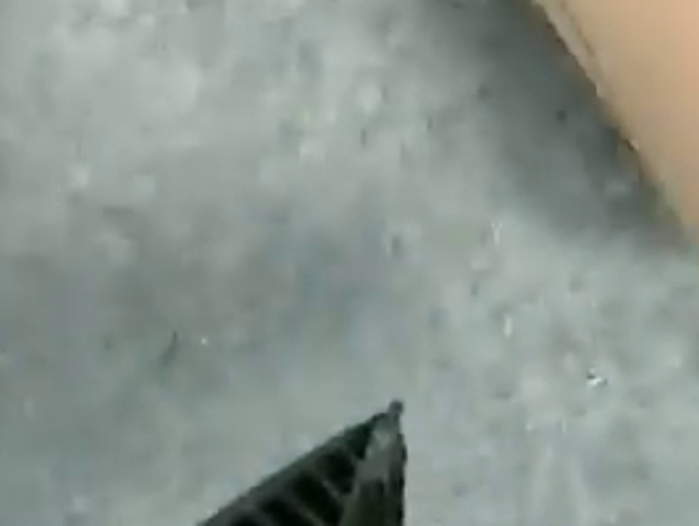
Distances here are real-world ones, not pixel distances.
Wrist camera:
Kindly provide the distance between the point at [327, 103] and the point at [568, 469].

7.4 centimetres

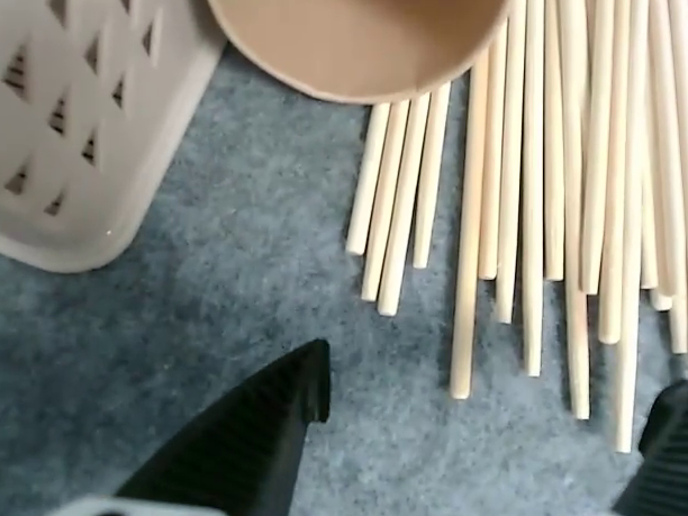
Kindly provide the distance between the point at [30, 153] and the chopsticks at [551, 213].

13.4 centimetres

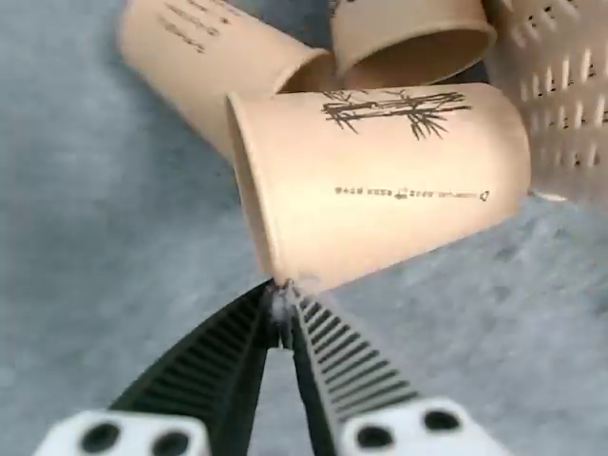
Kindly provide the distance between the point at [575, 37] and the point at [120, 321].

27.8 centimetres

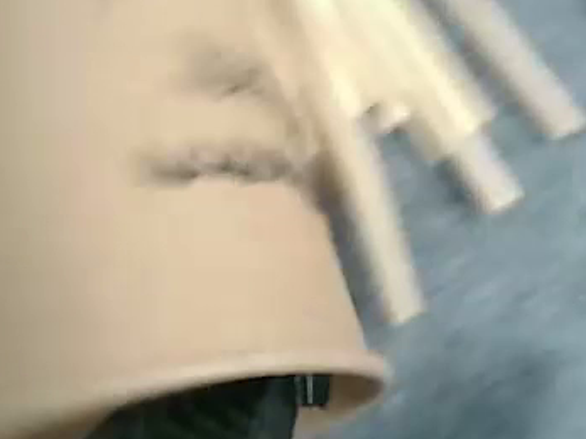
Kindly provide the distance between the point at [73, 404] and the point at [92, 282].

1.5 centimetres

